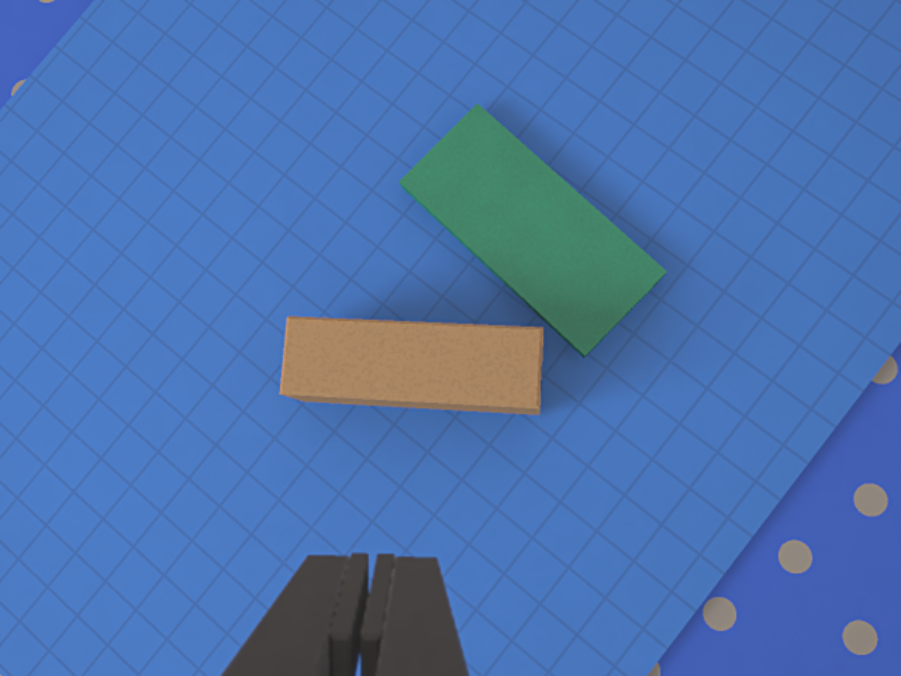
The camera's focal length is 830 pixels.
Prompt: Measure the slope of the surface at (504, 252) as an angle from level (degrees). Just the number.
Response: 0

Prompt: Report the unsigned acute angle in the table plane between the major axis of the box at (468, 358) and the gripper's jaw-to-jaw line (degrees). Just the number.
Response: 3

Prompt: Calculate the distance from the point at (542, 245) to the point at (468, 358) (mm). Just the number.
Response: 44

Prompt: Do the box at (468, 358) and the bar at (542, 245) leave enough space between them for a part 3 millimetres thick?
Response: yep

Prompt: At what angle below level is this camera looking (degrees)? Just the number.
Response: 79

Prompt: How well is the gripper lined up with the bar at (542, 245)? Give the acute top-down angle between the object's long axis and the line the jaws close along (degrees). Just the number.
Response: 44

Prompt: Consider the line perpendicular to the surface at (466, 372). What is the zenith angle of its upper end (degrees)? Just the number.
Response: 0

